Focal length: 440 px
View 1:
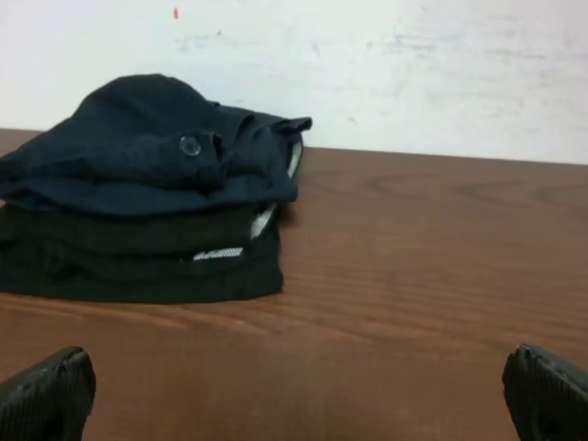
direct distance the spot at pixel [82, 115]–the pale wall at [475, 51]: 46.7 cm
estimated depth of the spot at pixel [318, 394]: 28.2 cm
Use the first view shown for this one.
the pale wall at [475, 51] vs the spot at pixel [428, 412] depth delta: 26.3 cm
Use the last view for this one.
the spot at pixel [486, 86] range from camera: 55.7 cm
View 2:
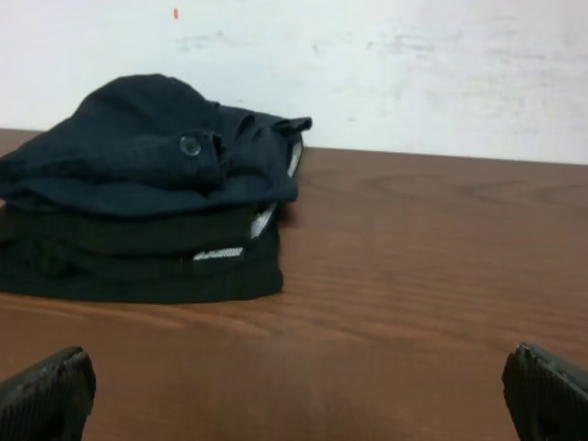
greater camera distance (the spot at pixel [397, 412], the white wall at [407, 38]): the white wall at [407, 38]
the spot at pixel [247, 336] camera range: 32.1 cm
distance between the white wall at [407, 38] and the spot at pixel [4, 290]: 50.0 cm
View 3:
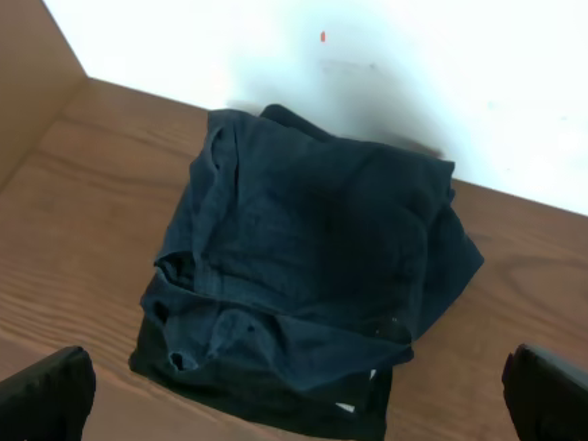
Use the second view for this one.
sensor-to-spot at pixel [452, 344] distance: 32.0 cm
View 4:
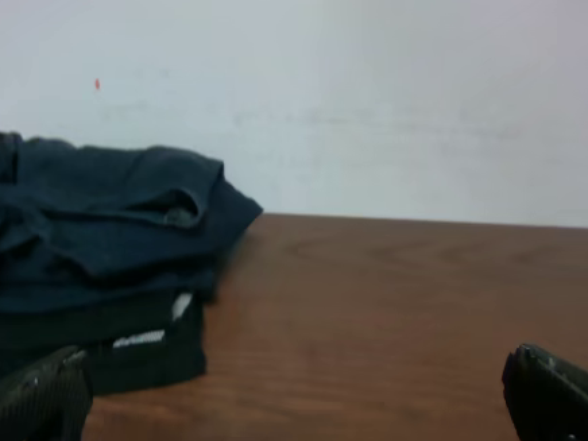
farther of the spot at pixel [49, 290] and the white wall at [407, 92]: the white wall at [407, 92]
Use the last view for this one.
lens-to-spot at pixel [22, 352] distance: 33.8 cm
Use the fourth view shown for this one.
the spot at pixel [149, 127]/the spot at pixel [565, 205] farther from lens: the spot at pixel [565, 205]
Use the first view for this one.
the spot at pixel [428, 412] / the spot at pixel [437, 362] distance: 4.2 cm
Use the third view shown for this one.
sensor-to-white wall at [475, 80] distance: 41.1 cm
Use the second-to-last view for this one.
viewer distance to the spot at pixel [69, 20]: 54.3 cm
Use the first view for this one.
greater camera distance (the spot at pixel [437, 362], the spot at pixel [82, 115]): the spot at pixel [82, 115]
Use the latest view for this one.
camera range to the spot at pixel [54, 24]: 51.9 cm
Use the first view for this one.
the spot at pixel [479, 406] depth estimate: 27.6 cm
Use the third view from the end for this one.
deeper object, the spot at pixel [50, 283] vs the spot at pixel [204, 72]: the spot at pixel [204, 72]
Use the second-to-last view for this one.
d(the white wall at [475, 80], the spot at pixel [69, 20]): 48.5 cm
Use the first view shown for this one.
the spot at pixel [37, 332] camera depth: 31.8 cm
